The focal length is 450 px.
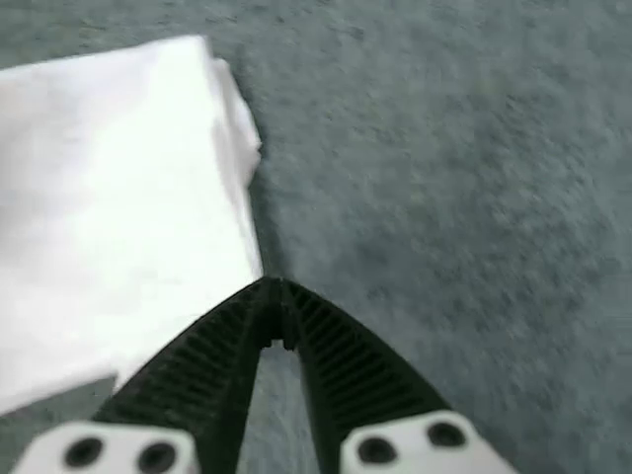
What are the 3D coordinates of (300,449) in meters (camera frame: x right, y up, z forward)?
(-0.004, -0.098, 0.201)

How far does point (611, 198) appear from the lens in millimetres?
239

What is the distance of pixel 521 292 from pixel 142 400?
0.638ft

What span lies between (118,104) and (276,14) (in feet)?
0.31

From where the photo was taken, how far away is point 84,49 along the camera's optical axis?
22.4cm

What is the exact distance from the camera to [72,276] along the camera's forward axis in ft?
0.67

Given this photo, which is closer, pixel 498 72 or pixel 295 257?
pixel 295 257

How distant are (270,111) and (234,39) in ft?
0.14

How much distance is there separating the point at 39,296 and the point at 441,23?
0.24 metres

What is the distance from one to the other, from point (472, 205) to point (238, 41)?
5.78 inches

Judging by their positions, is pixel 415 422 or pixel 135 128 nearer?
pixel 415 422

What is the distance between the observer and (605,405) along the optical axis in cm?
21.8

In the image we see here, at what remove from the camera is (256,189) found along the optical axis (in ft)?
0.72

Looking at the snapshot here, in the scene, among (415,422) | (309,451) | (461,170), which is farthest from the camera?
(461,170)

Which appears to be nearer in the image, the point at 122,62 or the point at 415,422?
the point at 415,422

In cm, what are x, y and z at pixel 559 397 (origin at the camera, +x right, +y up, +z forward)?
(12.0, -8.0, 21.7)

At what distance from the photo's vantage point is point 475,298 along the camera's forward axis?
22.1cm

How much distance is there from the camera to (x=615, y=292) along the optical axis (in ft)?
0.75

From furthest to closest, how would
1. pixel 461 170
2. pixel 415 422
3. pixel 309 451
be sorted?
pixel 461 170 > pixel 309 451 > pixel 415 422

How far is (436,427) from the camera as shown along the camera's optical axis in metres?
0.08

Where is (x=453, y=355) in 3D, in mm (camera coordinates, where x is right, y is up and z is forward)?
(68, -59, 215)

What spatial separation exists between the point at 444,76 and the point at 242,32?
0.11 metres

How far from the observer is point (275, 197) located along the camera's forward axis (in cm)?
22.0
